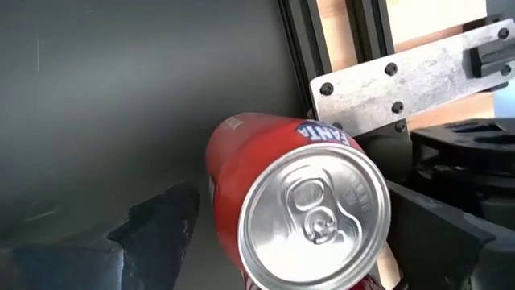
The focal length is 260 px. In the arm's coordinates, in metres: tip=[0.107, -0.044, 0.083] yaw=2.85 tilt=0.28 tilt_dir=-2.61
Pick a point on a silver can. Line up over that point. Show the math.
Silver can: pixel (314, 224)
Where the gripper would land: (286, 190)
Error right in the image ~ 0.002 m
Error up in the image ~ -0.002 m
Image right, in the arm's axes = (cos(yaw), sin(yaw)) = (cos(2.85), sin(2.85)) = (-0.958, 0.287)
Image up, in the arm's axes = (-sin(yaw), cos(yaw)) = (-0.287, -0.958)
Move = error right * image right + error up * image up = 0.002 * (-0.958, 0.287) + (-0.002) * (-0.287, -0.958) = (-0.001, 0.002) m
New position = tip + move = (0.107, -0.044) + (-0.001, 0.002) = (0.106, -0.042) m
Length of the move = sqrt((-0.001)**2 + 0.002**2) = 0.002 m
Lined up before the move (within 0.02 m)? 0.002 < 0.02, so yes
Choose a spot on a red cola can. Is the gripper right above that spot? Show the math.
Red cola can: pixel (301, 197)
Where the gripper would land: (286, 190)
Error right in the image ~ -0.003 m
Error up in the image ~ 0.007 m (measured parallel to the ground, though from here the point appears below the landing spot)
Image right, in the arm's axes = (cos(yaw), sin(yaw)) = (cos(2.85), sin(2.85)) = (-0.958, 0.287)
Image up, in the arm's axes = (-sin(yaw), cos(yaw)) = (-0.287, -0.958)
Move = error right * image right + error up * image up = -0.003 * (-0.958, 0.287) + 0.007 * (-0.287, -0.958) = (0.001, -0.008) m
New position = tip + move = (0.107, -0.044) + (0.001, -0.008) = (0.108, -0.052) m
Length of the move = sqrt(0.001**2 + (-0.008)**2) = 0.008 m
Lined up (within 0.02 m)? 0.008 < 0.02, so yes
